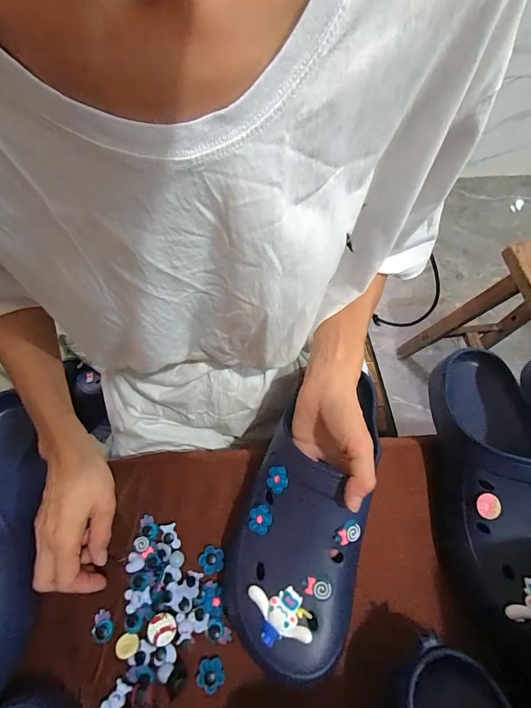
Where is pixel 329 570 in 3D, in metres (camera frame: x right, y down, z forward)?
(0.055, 0.184, 0.314)

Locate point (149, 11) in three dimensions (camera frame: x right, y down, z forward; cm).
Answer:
(-4.5, -13.4, 14.4)

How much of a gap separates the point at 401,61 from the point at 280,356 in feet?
0.74

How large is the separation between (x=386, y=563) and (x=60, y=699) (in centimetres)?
34.1

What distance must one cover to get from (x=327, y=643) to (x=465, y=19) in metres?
0.42

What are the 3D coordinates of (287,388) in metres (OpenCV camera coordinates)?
(0.028, 0.044, 0.480)

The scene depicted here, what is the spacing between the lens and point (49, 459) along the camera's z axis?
1.159 feet

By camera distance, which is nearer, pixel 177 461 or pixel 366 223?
pixel 366 223

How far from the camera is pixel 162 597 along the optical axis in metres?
0.36

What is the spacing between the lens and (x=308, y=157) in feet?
0.68

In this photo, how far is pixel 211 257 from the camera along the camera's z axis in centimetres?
24.7

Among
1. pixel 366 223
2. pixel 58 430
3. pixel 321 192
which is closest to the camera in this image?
pixel 321 192

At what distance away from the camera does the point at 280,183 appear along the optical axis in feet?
0.68

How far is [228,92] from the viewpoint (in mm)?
163

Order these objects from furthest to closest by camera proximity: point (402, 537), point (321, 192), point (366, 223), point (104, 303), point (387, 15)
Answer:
point (402, 537) → point (366, 223) → point (104, 303) → point (321, 192) → point (387, 15)

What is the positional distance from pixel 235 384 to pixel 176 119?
314mm

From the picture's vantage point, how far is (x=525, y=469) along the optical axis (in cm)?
34.1

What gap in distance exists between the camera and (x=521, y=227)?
163.5cm

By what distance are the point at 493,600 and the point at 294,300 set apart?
324 millimetres

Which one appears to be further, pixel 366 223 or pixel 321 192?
pixel 366 223

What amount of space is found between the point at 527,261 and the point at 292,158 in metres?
0.77

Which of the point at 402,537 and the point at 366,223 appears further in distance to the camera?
the point at 402,537

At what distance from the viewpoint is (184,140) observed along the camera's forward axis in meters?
0.17
